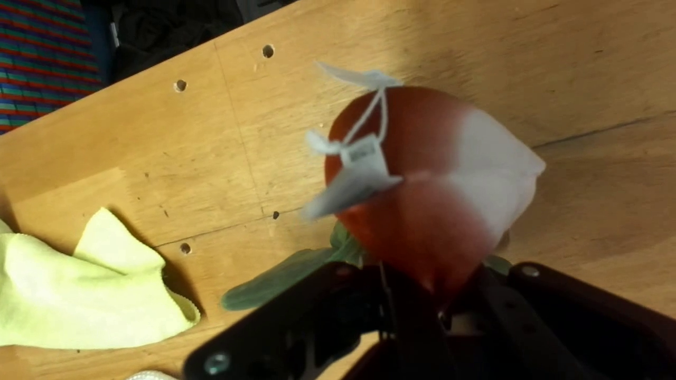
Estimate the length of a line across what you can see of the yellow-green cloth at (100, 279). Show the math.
Physical size ≈ 12.1 cm
Edges: (100, 210), (100, 348)
Size in the image = 348 - 210 = 138 px
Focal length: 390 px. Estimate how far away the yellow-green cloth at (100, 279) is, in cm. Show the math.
Distance from the camera = focal length × physical size / size in the image = 390 × 12.1 / 138 = 34.2 cm
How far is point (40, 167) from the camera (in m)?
0.36
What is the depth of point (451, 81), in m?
0.25
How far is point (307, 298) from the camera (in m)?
0.11
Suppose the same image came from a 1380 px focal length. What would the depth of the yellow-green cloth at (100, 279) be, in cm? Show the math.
Distance from the camera = focal length × physical size / size in the image = 1380 × 12.1 / 138 = 121.0 cm
